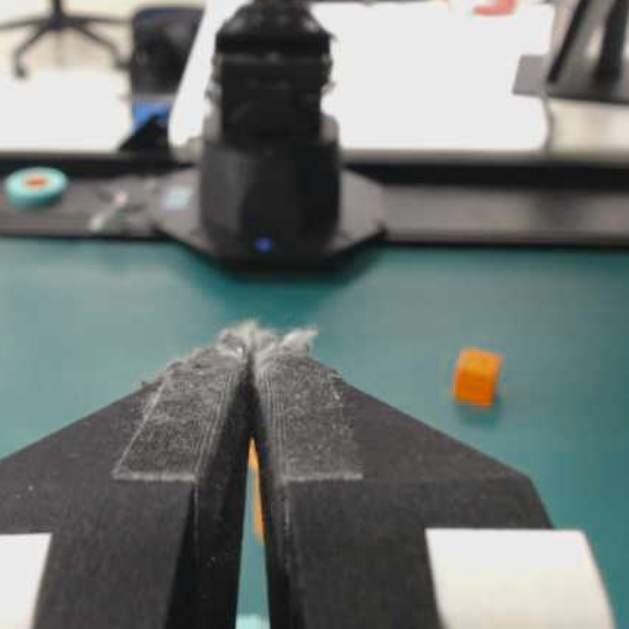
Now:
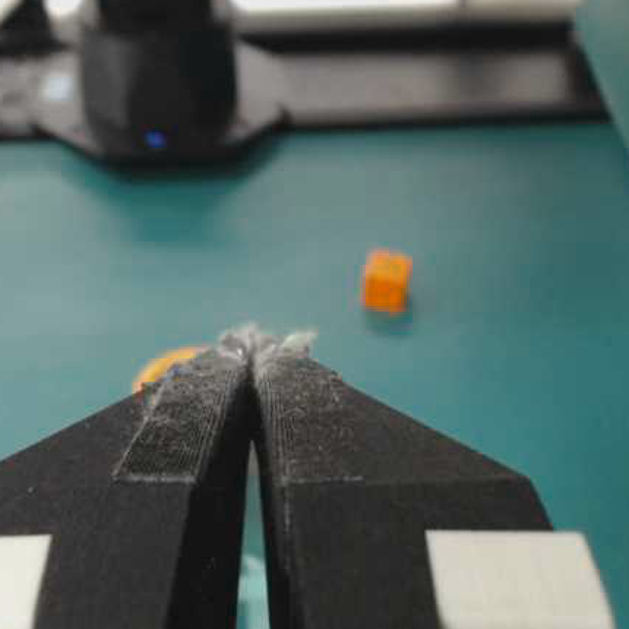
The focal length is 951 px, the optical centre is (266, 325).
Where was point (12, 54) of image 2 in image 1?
[137, 171]
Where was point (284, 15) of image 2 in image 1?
[383, 150]
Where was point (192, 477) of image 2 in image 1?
on the gripper
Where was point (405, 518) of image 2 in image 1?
on the gripper
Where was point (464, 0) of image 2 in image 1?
[548, 150]
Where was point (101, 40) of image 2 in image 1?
[221, 154]
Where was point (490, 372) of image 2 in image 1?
[576, 463]
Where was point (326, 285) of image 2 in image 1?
[419, 379]
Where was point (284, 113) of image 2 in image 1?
[382, 229]
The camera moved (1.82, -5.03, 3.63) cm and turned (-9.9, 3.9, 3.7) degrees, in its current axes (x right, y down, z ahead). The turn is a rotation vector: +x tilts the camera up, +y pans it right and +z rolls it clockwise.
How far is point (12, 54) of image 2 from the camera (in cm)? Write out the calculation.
Same point in image 1: (137, 171)
Lens distortion: small
With the camera's turn undone = (137, 171) rotated by (9.9, -3.9, -3.7) degrees = (47, 4)
Shift in y = 4 − 54 = -50 px
Pixels from centre = 4 − 325 = -321 px
Depth = (focal length × move down − pixels from centre × move ahead) ÷ shift = (951 × (-5.03) − (-321) × 3.63) ÷ (-50) = (-4783.53 − (-1165.23)) ÷ (-50) = -3618.3 ÷ (-50) = 72.4 cm
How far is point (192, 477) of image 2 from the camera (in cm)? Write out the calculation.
Same point in image 1: it moves with the camera, so can't triangulate
Depth ≈ 9.7 cm
